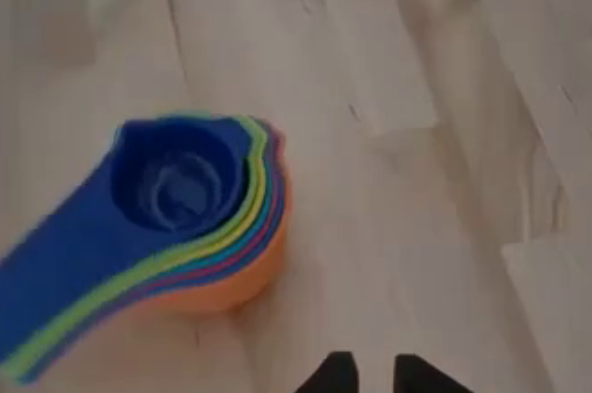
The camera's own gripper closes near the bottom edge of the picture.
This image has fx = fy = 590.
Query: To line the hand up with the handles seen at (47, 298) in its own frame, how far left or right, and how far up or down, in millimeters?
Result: 115 mm to the left and 23 mm down.
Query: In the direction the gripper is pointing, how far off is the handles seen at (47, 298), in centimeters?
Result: 10.4 cm.
